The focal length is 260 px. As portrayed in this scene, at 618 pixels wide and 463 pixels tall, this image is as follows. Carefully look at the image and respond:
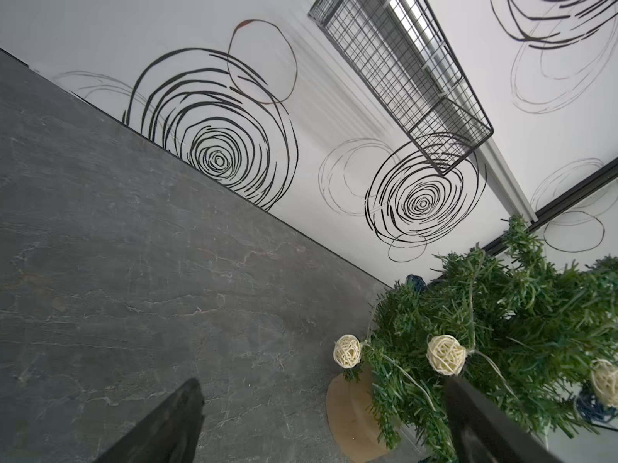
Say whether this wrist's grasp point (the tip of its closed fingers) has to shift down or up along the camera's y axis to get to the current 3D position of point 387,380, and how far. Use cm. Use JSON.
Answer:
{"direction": "down", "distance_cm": 5.3}

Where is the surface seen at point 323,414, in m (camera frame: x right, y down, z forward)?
(0.021, 0.240, 0.359)

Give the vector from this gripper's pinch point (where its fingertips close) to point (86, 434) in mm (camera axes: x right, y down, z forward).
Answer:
(-176, 95, 113)

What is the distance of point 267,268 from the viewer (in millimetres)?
468

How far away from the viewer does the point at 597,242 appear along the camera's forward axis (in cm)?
61.5

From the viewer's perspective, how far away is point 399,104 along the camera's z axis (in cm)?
49.2

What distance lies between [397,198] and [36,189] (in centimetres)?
63.2

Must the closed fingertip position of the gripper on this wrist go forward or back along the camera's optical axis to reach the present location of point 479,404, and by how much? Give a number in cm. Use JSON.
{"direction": "back", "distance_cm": 2.4}

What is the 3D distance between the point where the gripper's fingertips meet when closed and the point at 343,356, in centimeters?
11.2

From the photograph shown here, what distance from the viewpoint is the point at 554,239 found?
68.5 cm

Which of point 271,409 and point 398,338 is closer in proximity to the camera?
point 398,338

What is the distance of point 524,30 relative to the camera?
443 mm

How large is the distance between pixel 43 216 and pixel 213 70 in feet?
1.04

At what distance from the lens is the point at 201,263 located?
0.38 metres

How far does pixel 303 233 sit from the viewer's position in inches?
26.82

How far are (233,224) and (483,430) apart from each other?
0.45 m

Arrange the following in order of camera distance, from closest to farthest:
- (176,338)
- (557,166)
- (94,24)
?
(176,338)
(94,24)
(557,166)

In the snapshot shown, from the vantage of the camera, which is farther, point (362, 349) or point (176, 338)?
point (176, 338)

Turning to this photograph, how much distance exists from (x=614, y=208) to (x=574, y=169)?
5.11 inches

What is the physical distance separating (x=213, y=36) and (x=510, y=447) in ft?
1.77

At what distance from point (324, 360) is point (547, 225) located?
2.477ft

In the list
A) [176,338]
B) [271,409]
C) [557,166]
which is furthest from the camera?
[557,166]

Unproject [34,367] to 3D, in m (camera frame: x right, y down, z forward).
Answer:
(-0.213, 0.099, 0.212)

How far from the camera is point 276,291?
17.57 inches

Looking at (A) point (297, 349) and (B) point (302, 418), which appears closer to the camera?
(B) point (302, 418)

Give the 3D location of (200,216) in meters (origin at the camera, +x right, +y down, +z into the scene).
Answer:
(-0.175, -0.023, 0.434)

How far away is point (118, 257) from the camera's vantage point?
0.31 meters
